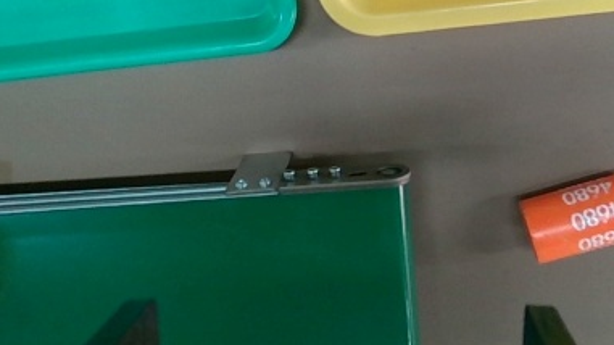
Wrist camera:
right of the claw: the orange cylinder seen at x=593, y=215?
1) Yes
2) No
1

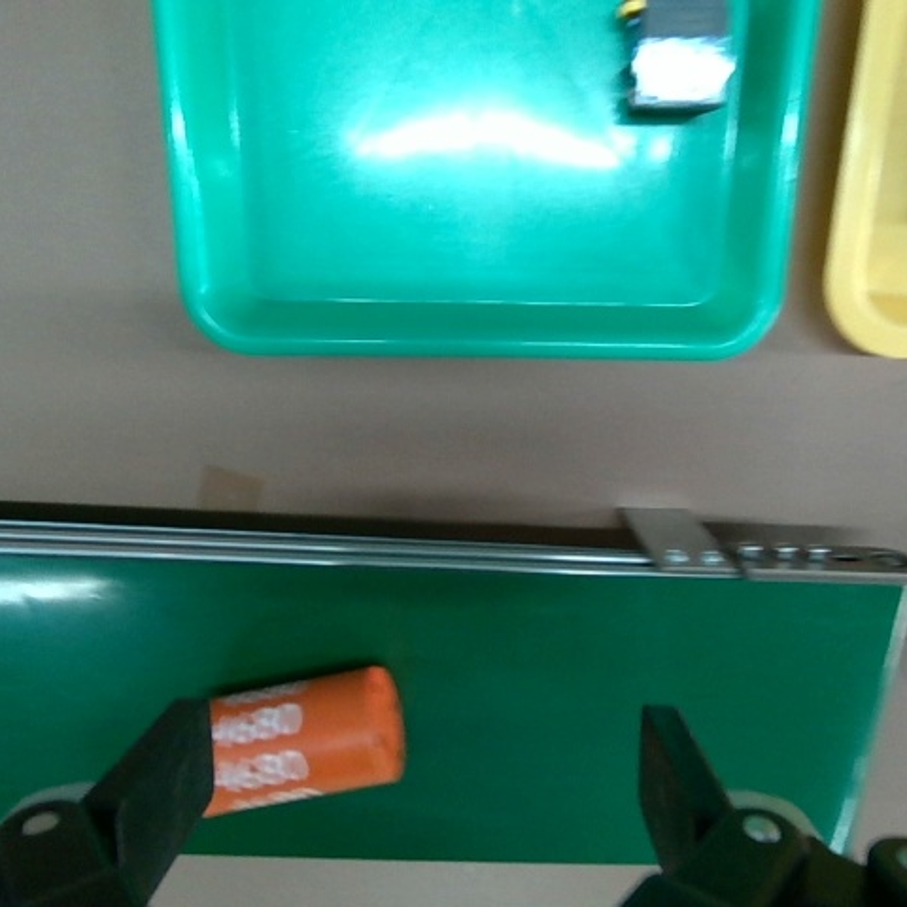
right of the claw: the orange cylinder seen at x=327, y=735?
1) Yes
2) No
2

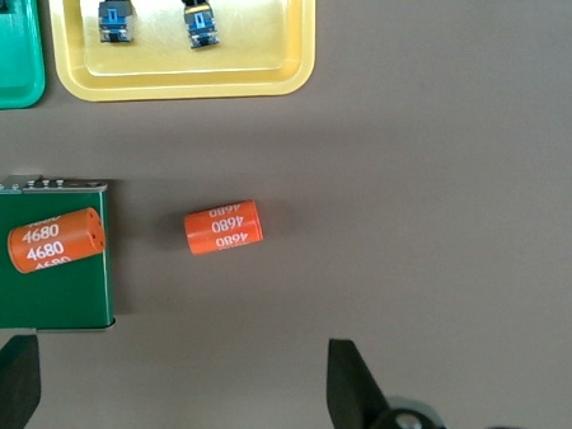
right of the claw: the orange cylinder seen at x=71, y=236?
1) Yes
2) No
2

